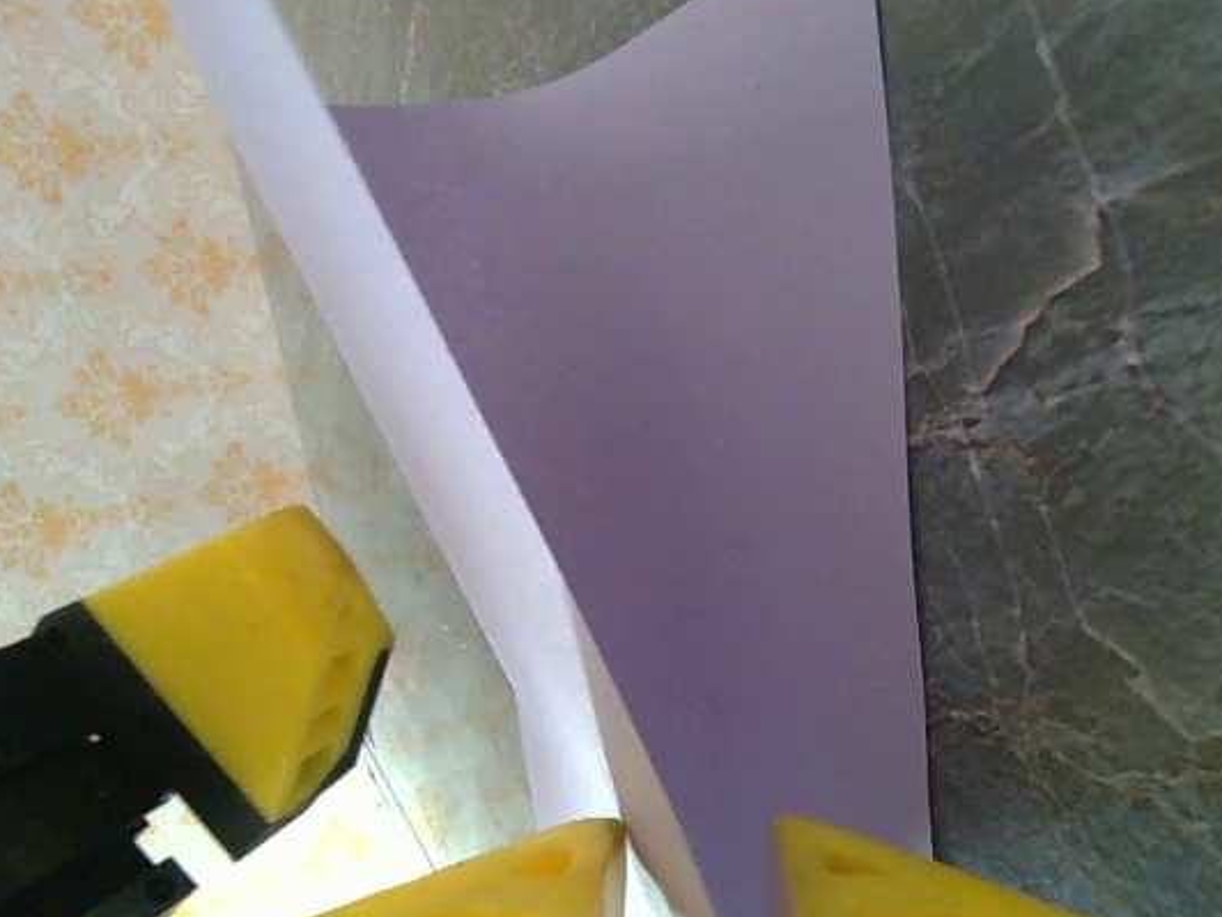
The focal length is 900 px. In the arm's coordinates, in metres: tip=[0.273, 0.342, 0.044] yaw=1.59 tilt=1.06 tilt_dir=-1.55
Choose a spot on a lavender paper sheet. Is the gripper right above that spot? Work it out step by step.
Lavender paper sheet: at (648, 242)
Spot straight below the gripper: (794, 819)
Gap right in the image ≈ -0.030 m
Gap up in the image ≈ 0.058 m
Image right, in the arm's axes = (cos(yaw), sin(yaw)) = (cos(1.59), sin(1.59)) = (-0.019, 1.000)
Image up, in the arm's axes = (-sin(yaw), cos(yaw)) = (-1.000, -0.019)
Move = gap right × image right + gap up × image up = -0.030 × (-0.019, 1.000) + 0.058 × (-1.000, -0.019) = (-0.057, -0.031) m
Goal = tip + move = (0.273, 0.342) + (-0.057, -0.031) = (0.216, 0.311) m
Length of the move = √((-0.057)² + (-0.031)²) = 0.065 m
Lined up (within 0.02 m)? 0.065 ≥ 0.02, so no
